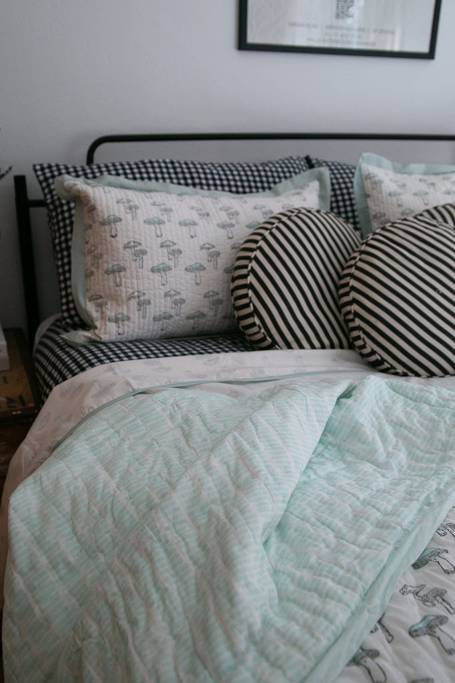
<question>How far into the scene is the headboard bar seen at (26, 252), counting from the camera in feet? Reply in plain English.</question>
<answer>The depth is 8.0 ft.</answer>
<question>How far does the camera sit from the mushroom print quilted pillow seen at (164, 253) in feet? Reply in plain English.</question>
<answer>That's 7.0 ft.</answer>
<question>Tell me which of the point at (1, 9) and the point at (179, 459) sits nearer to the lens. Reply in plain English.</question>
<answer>I'd say the point at (179, 459).</answer>
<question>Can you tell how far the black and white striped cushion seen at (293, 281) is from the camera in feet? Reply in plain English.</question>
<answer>The black and white striped cushion seen at (293, 281) sits about 6.9 ft away.</answer>
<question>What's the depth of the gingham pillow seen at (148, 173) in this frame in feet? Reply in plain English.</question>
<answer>Approximately 7.5 ft.</answer>
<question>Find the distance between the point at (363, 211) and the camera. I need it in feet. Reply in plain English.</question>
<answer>Close to 8.0 ft.</answer>
